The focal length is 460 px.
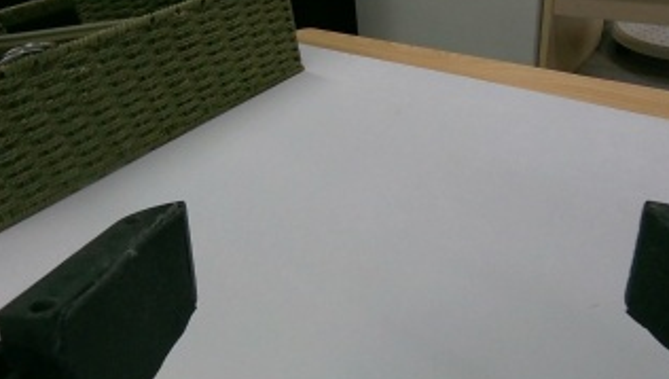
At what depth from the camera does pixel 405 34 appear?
1.728 meters

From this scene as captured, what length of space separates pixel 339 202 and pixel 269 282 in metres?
0.088

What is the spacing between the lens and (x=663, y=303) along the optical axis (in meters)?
0.080

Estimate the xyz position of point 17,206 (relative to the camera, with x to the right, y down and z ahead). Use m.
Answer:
(-0.269, 0.014, 0.410)

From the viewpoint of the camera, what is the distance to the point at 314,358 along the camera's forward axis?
0.828 ft

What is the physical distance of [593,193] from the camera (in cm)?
31.4

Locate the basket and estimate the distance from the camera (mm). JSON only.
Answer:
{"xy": [111, 70], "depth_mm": 425}

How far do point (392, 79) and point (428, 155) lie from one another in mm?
164

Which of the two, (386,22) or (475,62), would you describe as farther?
(386,22)

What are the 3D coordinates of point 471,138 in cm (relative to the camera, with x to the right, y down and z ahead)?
(12.0, -4.4, 39.5)

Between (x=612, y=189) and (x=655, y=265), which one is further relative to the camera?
(x=612, y=189)

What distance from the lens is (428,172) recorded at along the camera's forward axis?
0.368m

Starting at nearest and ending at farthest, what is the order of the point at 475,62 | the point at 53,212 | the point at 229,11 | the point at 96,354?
the point at 96,354, the point at 53,212, the point at 229,11, the point at 475,62

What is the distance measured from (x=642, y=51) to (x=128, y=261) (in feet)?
6.409

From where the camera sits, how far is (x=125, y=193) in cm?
42.2

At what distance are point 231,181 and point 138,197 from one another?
0.082m

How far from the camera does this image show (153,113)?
1.525ft

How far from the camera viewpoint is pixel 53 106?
15.87 inches
